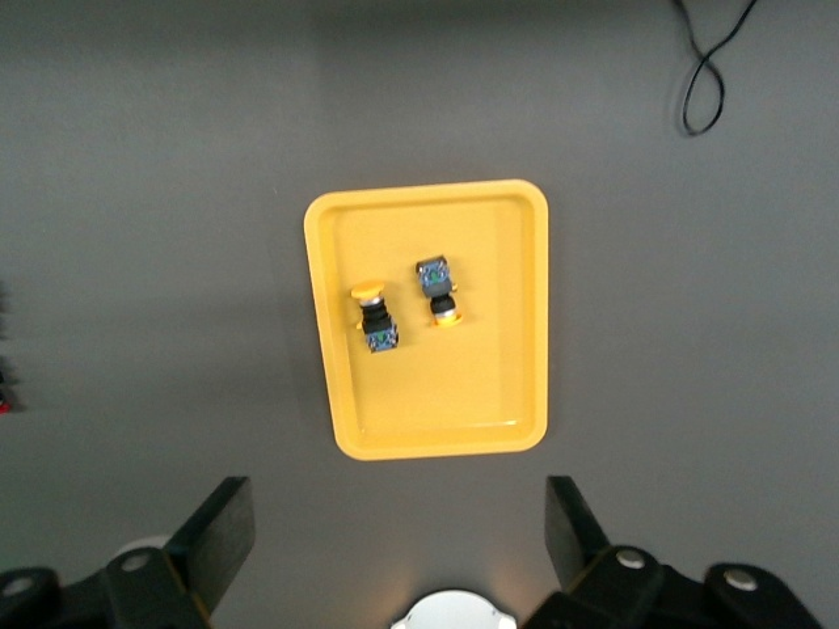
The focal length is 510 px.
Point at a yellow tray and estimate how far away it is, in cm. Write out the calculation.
Pixel: (462, 389)
Opposite edges: (319, 328), (546, 313)
Apparent size = sqrt((546 - 319)^2 + (328 - 313)^2) = 227 px
Actual size ≈ 26.5 cm
Depth = focal length * actual size / apparent size = 510 * 26.5 / 227 = 59.5 cm
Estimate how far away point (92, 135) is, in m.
0.555
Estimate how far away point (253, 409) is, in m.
0.660
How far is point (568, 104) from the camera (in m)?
0.541
